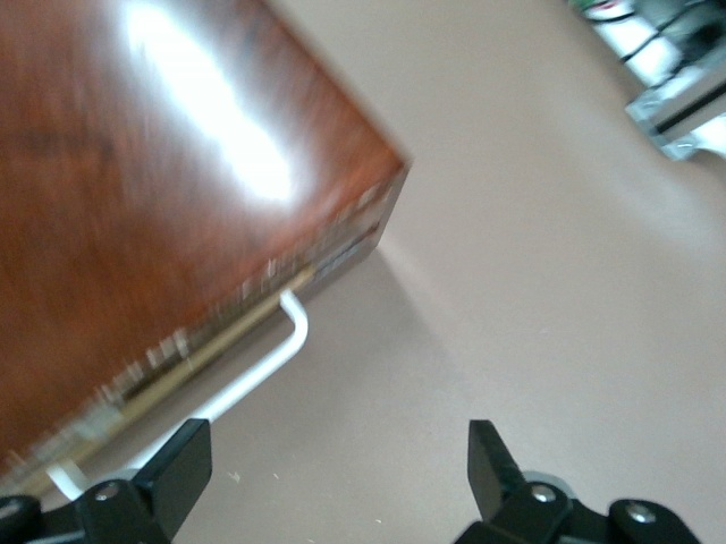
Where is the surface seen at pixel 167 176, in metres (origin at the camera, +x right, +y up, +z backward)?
(-0.098, 0.050, -0.215)

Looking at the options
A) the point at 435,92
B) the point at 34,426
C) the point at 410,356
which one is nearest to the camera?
the point at 34,426

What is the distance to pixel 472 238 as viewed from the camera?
438 mm

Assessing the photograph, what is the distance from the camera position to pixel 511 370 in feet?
1.383

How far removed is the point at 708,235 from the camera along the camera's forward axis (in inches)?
17.86

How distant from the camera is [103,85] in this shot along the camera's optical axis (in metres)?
0.219

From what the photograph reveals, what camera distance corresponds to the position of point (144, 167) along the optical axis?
0.215 metres

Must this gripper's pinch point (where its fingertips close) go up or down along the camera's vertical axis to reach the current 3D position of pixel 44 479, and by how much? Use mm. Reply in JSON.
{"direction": "down", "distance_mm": 45}

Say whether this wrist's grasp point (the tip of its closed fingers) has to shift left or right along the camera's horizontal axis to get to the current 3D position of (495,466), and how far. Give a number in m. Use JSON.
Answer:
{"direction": "right", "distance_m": 0.045}

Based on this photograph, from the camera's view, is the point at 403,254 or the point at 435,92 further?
the point at 435,92

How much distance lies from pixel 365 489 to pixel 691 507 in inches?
12.17

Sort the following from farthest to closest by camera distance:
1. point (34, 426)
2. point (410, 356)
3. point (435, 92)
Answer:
point (435, 92) → point (410, 356) → point (34, 426)

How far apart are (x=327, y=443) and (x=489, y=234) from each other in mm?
255

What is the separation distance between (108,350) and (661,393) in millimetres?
474

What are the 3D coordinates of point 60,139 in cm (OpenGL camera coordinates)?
(-15.0, 6.7, -21.4)

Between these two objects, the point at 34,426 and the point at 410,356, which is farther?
the point at 410,356

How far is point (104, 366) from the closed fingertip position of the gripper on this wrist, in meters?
0.117

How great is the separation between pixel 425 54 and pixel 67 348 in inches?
16.84

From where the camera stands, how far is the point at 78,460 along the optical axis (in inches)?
9.55

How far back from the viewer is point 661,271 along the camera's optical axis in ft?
1.460

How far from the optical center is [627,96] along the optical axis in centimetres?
47.1

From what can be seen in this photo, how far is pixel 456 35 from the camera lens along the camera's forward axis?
47.1cm

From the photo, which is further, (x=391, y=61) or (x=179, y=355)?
(x=391, y=61)

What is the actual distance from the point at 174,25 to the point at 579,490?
48.3cm

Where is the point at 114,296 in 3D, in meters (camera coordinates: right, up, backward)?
(-0.119, -0.009, -0.205)

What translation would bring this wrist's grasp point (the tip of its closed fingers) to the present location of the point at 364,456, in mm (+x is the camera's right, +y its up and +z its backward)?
(9, -102, -238)

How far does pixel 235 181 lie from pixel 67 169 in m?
0.081
